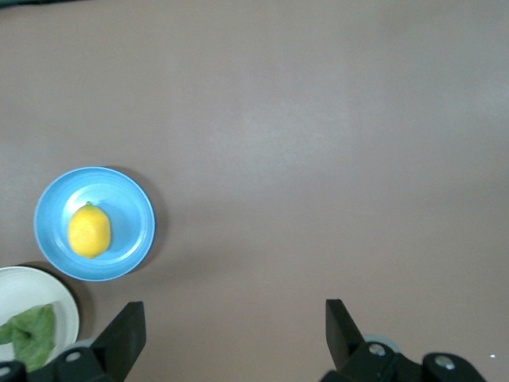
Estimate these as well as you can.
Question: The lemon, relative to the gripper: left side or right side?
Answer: Left

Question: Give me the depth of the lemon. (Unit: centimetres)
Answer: About 48.9 cm

